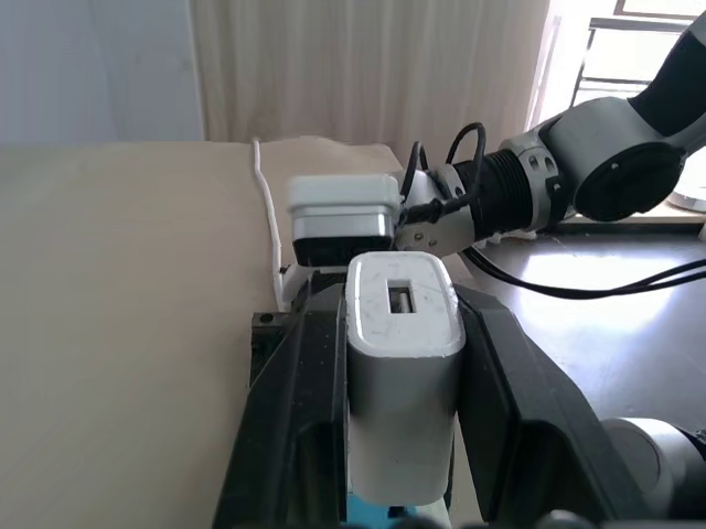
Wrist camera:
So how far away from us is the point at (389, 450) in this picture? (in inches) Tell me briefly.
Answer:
In camera coordinates, the point at (389, 450) has a depth of 3.6in.
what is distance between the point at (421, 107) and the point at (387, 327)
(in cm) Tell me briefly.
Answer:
A straight line from the point at (421, 107) to the point at (387, 327) would be 146.7cm long.
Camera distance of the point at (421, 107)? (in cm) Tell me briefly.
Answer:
The depth of the point at (421, 107) is 143.1cm.
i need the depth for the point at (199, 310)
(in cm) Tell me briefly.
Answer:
The z-distance from the camera to the point at (199, 310) is 31.0cm.
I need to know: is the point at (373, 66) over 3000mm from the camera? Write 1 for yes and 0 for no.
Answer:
0
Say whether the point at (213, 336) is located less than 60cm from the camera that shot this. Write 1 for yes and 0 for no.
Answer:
1
